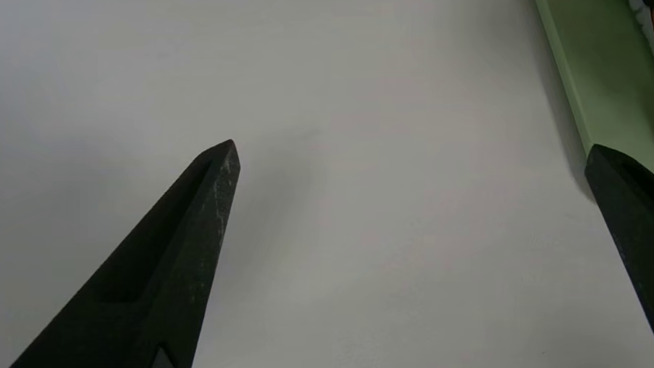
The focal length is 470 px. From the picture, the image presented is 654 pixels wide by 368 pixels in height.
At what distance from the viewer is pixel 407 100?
0.856ft

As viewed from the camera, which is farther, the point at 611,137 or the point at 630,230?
the point at 611,137

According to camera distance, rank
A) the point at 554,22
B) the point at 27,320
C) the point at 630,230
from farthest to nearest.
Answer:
the point at 554,22 → the point at 27,320 → the point at 630,230

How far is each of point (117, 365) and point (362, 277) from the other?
0.185 m

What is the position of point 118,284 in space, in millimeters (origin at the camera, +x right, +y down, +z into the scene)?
(-34, 17, 82)

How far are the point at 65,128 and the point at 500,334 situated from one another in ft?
0.823

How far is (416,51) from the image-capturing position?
26.5 centimetres

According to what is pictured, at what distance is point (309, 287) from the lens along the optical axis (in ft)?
0.802

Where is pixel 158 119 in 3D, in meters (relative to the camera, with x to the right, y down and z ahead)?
(-0.088, -0.034, 0.255)

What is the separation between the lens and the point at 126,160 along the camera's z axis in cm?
25.2

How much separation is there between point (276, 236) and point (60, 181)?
111 mm

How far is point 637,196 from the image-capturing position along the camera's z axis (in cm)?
9.3

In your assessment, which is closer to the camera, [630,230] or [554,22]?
[630,230]

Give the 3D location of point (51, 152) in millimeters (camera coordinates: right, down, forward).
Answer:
(-138, -16, 251)

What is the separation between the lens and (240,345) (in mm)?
240

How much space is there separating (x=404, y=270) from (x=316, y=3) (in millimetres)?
158

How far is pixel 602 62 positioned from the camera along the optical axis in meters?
0.266

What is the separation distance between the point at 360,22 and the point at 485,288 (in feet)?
0.540

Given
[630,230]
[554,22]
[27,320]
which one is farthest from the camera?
[554,22]

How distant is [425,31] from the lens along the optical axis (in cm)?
26.7

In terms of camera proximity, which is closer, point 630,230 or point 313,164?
point 630,230

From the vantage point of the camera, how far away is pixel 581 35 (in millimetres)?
268

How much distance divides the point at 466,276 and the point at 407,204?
50 mm
